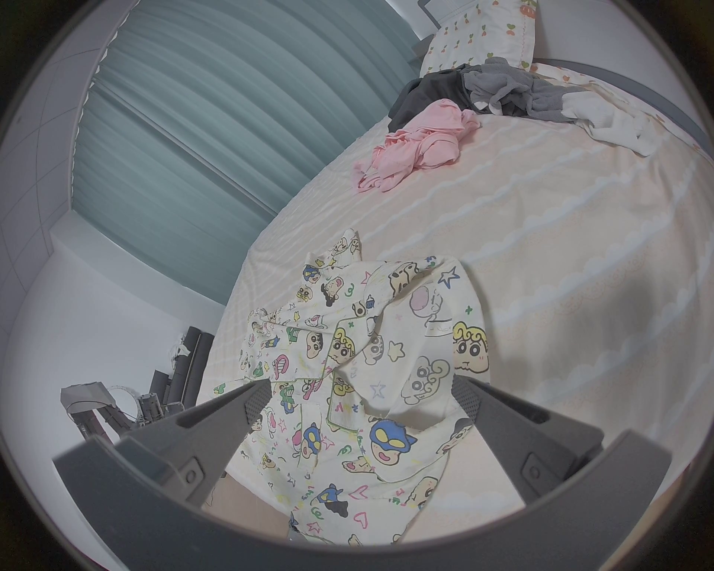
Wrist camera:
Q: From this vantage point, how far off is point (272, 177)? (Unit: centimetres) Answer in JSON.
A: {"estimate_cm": 127.7}
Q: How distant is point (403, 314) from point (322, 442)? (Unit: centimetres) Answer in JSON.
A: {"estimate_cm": 19.6}
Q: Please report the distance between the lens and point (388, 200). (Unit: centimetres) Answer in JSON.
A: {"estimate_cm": 37.8}
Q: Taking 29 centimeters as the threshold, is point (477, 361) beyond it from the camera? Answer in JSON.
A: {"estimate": false}
